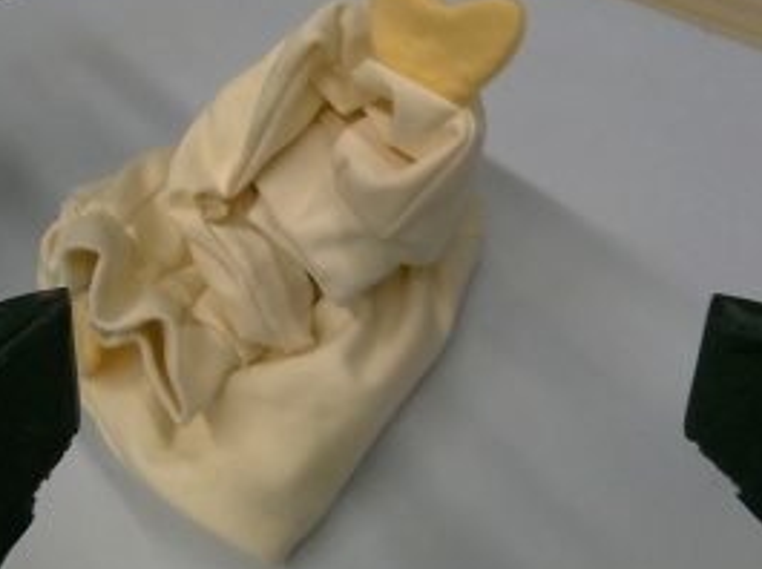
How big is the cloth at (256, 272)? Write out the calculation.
Physical size ≈ 17.0 cm
Edges: (122, 460), (450, 3)
Apparent size = √((450 − 122)² + (460 − 3)²) = 563 px
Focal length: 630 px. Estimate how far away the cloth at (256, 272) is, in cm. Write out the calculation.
Distance = focal length × physical size / apparent size = 630 × 17.0 / 563 = 19.0 cm
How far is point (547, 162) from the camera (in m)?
0.292
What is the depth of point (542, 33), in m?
0.353
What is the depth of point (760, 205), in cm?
26.0
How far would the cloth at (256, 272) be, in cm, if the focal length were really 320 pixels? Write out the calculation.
Distance = focal length × physical size / apparent size = 320 × 17.0 / 563 = 9.7 cm
